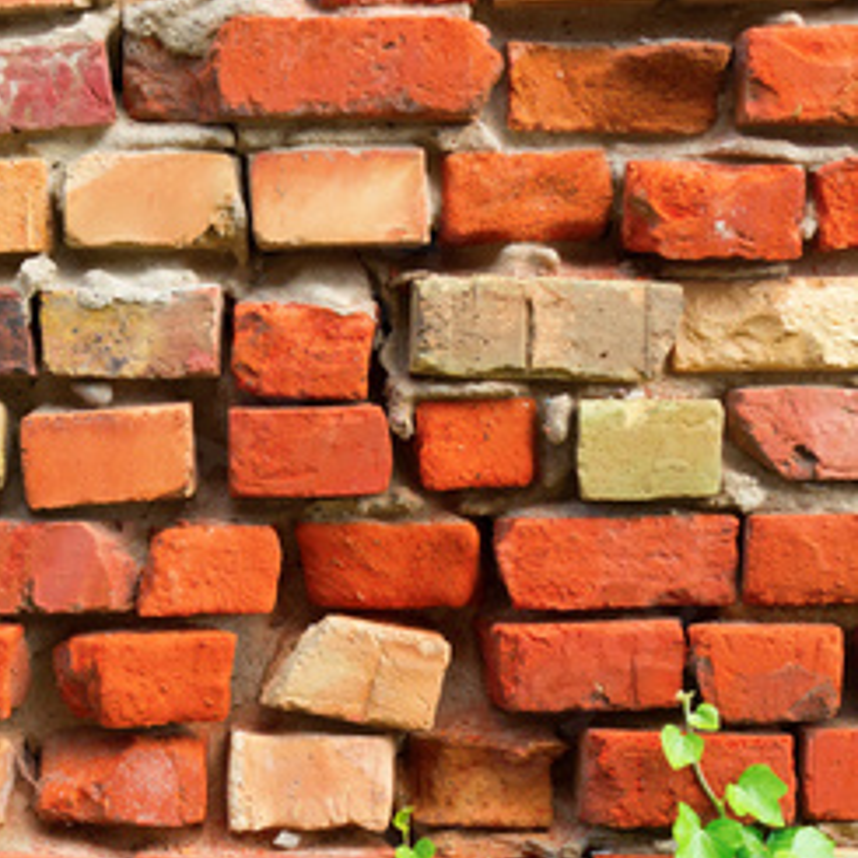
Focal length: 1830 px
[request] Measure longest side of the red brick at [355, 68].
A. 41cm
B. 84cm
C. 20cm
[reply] C
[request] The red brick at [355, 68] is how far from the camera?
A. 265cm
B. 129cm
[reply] B
